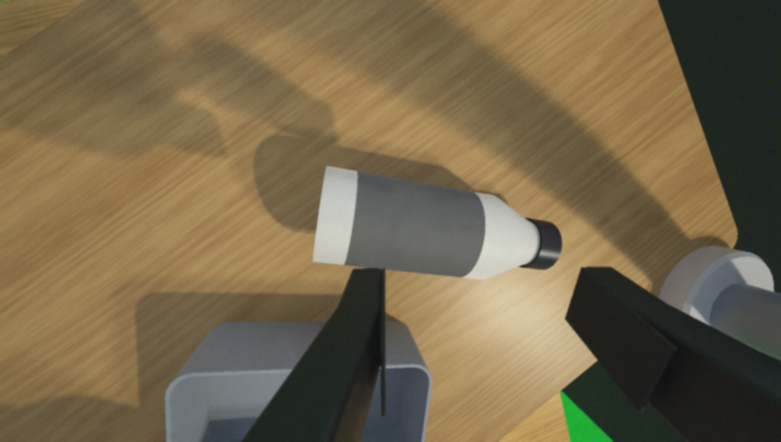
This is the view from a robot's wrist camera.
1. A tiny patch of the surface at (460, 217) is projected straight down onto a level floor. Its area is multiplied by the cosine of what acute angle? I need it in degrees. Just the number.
27
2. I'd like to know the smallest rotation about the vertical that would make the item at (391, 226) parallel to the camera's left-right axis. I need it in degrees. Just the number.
10
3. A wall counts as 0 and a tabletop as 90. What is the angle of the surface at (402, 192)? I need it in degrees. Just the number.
42
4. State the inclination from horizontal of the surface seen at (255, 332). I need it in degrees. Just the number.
90
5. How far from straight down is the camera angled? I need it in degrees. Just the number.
15
